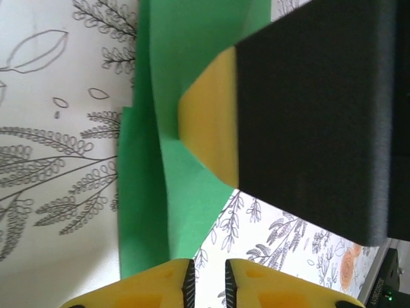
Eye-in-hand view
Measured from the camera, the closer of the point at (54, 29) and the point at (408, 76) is the point at (408, 76).
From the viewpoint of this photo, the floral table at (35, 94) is 9cm away.
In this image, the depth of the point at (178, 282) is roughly 7cm.
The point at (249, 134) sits 7cm from the camera.
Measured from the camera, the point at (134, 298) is 7cm away.
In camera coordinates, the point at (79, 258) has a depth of 9cm.
